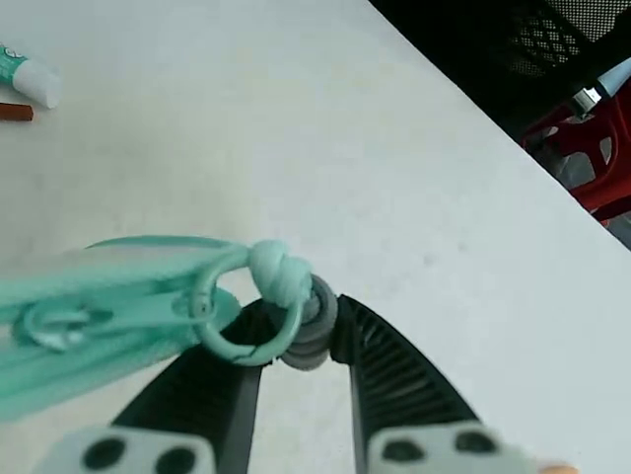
Looking at the spot at pixel (477, 435) and the spot at pixel (316, 239), the camera sits closer to the spot at pixel (477, 435).
The spot at pixel (275, 27) has a depth from the camera of 34 cm.
From the camera's viewpoint, the closer of the spot at pixel (278, 434) and the spot at pixel (559, 386) is the spot at pixel (278, 434).
The spot at pixel (175, 72) sits 30 cm from the camera.
